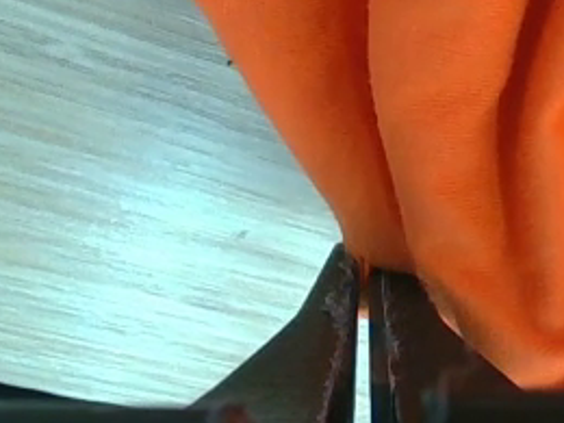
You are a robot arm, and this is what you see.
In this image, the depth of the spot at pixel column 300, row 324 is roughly 110 mm.
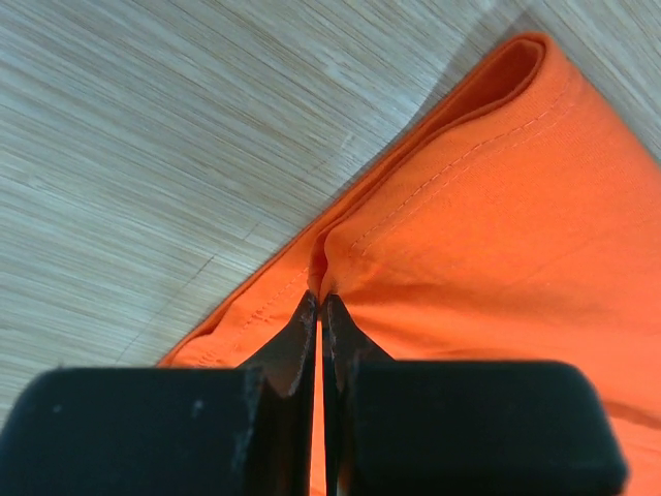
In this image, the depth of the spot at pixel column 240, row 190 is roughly 139 mm.
